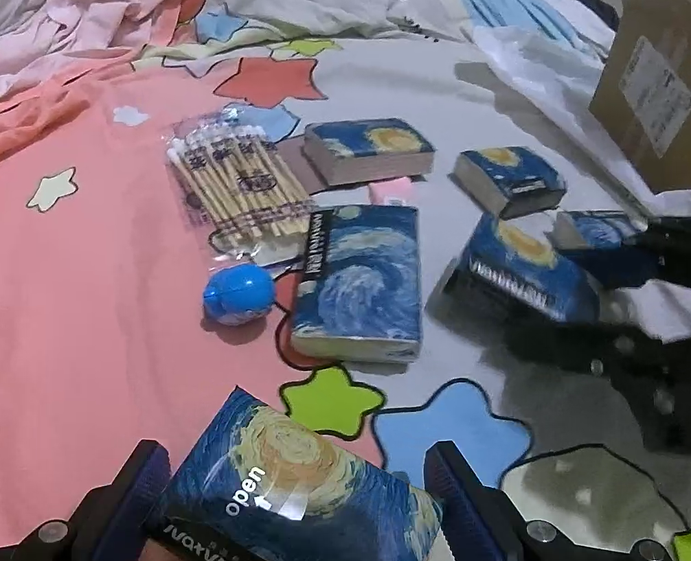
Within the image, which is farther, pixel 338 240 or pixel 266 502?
pixel 338 240

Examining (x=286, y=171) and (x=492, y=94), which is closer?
(x=286, y=171)

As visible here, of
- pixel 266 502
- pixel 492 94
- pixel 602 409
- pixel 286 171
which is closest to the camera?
pixel 266 502

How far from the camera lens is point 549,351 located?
141 mm

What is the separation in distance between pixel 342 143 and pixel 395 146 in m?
0.029

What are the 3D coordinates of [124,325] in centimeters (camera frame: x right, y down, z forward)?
(-8.7, 1.6, 15.1)

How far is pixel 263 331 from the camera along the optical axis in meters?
0.161

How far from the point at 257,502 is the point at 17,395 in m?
0.117

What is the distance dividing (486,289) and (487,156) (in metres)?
0.117

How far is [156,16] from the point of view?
0.359m

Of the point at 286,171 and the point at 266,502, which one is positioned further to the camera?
the point at 286,171

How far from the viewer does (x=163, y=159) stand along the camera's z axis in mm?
218

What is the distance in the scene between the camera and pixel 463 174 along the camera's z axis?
241 millimetres

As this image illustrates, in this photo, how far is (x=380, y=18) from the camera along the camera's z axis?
44.1 cm

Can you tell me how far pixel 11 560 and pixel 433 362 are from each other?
0.508ft

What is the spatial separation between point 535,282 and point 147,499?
148 millimetres

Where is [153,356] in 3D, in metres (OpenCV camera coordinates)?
(-0.072, 0.028, 0.145)

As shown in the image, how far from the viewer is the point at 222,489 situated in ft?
0.265

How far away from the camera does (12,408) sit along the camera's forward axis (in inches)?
4.72

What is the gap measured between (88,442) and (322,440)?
0.089 m

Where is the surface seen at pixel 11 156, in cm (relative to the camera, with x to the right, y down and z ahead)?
(-23.4, -10.0, 22.6)

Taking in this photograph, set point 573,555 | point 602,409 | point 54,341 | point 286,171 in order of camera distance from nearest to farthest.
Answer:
point 573,555
point 54,341
point 602,409
point 286,171

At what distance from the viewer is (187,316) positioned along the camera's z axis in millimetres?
160
